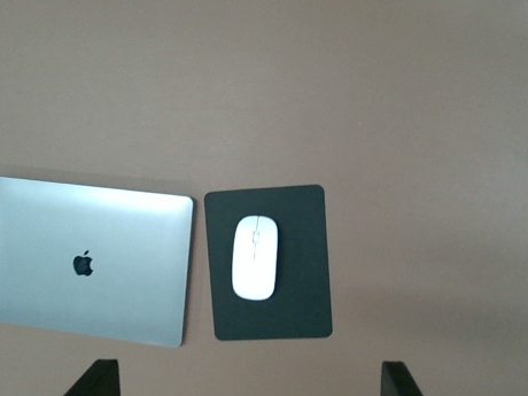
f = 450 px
Ignore everything else; how wide is the white oval mouse at (254, 258) in millimeters? A rough figure will do.
Answer: 59 millimeters.
What depth does the camera see the white oval mouse at (254, 258) at in millimeters? A rough figure will do.
Answer: 590 millimeters.
What is the maximum extent of the white oval mouse at (254, 258) in millimeters? A rough figure will do.
Answer: 113 millimeters.
